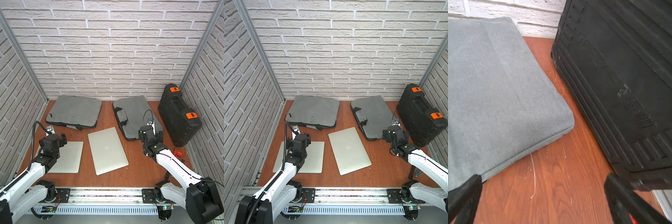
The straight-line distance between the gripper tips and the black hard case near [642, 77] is 17.8 cm.
